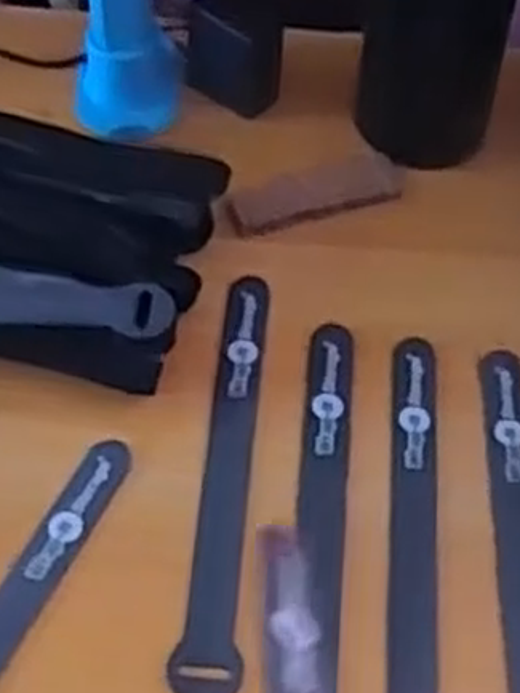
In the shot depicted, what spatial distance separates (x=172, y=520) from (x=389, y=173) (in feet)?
0.765

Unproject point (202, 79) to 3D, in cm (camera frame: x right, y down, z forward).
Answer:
(-3.2, -14.8, 63.5)

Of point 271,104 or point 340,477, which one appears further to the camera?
point 271,104

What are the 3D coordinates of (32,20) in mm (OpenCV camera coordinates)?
(-135, -195, 690)

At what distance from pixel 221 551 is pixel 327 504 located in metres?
0.048

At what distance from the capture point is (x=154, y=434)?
0.491 metres

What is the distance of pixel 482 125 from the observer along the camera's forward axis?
1.967 ft

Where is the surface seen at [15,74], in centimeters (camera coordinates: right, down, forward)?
(-13.8, -15.4, 65.8)

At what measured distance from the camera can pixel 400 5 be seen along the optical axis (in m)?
0.546

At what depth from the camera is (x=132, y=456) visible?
0.485 m

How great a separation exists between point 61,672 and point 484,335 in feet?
0.784

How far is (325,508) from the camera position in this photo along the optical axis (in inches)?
18.43

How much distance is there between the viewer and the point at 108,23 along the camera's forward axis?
59.3 cm

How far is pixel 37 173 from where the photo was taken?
0.541 meters

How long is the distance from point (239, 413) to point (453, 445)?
0.307ft

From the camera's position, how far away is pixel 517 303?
0.540m

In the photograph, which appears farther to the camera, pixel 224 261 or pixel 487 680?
pixel 224 261

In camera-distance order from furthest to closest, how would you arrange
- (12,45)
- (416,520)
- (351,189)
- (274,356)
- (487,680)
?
(12,45) > (351,189) > (274,356) > (416,520) > (487,680)

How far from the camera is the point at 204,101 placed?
63.7 cm

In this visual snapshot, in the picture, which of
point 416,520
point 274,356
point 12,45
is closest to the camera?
point 416,520

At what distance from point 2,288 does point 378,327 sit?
169mm

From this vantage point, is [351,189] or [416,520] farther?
[351,189]

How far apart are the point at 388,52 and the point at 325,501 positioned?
0.762 ft
